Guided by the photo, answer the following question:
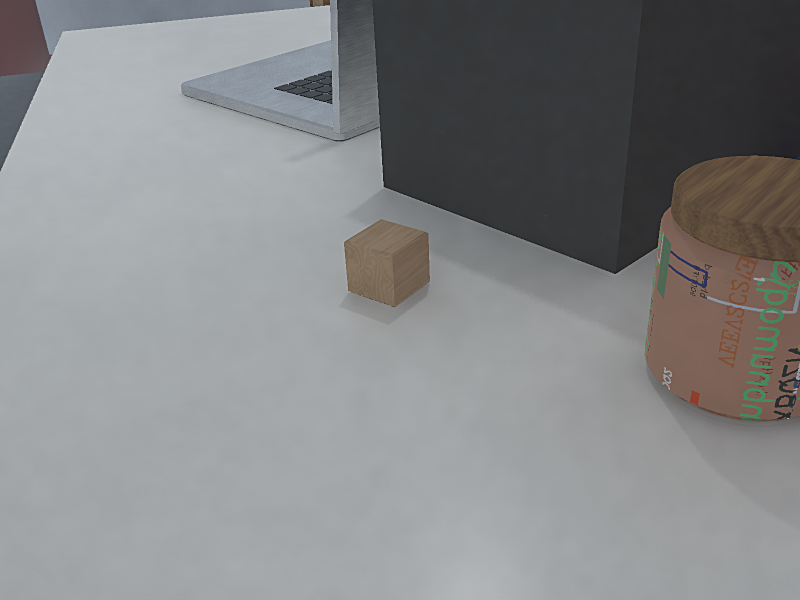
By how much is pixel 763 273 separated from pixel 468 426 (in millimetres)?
139

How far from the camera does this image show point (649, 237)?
0.499 meters

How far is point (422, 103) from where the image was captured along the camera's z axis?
0.547m

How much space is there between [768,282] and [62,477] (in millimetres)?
304

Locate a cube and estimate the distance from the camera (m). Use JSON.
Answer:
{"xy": [387, 262], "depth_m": 0.451}

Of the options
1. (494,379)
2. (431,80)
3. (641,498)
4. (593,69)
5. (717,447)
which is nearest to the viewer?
(641,498)

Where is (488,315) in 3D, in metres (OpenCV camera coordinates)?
(0.049, 0.008, 0.453)

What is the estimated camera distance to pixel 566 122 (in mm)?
468

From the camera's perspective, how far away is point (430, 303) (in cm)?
46.7

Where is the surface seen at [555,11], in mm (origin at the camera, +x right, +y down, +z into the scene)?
(84, -155, 445)

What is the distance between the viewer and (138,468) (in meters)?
0.359

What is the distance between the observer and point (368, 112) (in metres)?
0.707

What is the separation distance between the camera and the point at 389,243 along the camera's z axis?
18.03 inches

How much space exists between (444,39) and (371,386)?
23.4 centimetres

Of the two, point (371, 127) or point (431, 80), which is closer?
point (431, 80)

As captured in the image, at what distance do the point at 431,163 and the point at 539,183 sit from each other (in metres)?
0.092

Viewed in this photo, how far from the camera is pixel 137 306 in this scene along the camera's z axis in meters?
0.479

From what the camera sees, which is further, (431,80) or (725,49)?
(431,80)
